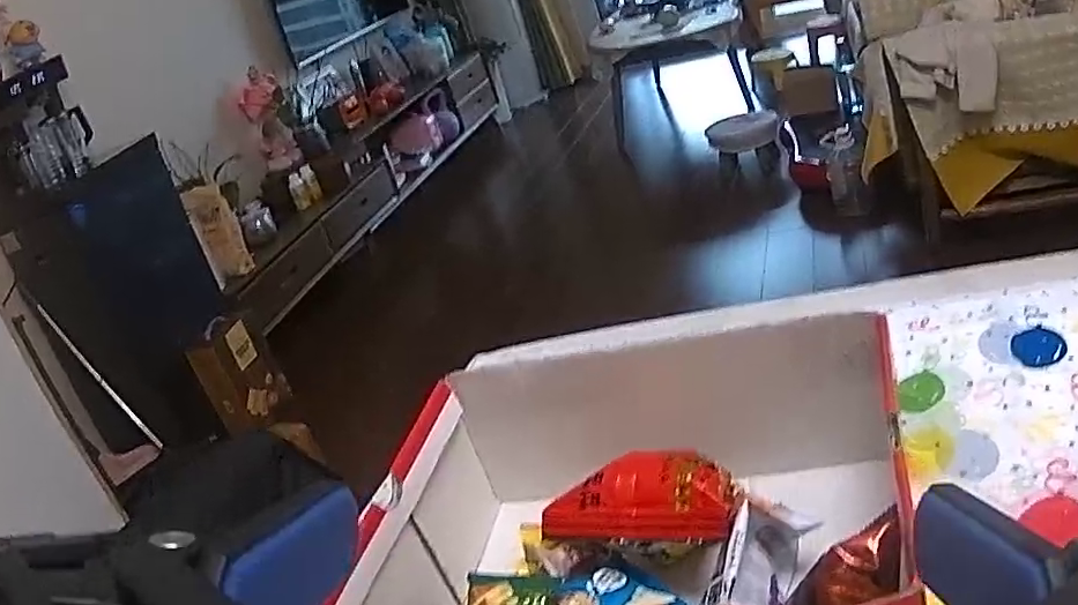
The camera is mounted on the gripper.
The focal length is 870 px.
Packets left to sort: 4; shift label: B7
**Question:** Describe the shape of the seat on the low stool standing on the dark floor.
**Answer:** round and flat

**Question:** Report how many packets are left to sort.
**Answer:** 4 packets

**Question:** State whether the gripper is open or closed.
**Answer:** open

**Question:** Estimate the actual length of the red packet at (x=641, y=498). (in cm) Digits only.
**Answer:** 9.8

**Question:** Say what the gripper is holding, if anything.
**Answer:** The gripper isn't holding anything.

